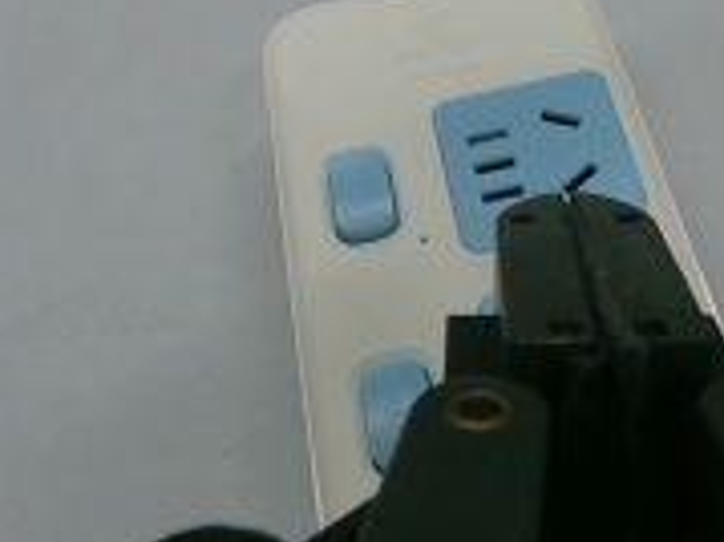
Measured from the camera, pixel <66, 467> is 18.3 cm away.
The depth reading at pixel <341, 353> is 15.0 cm.
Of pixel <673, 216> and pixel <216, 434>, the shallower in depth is pixel <673, 216>.
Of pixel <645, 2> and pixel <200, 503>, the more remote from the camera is pixel <645, 2>.
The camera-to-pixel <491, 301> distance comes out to 14.8 cm.
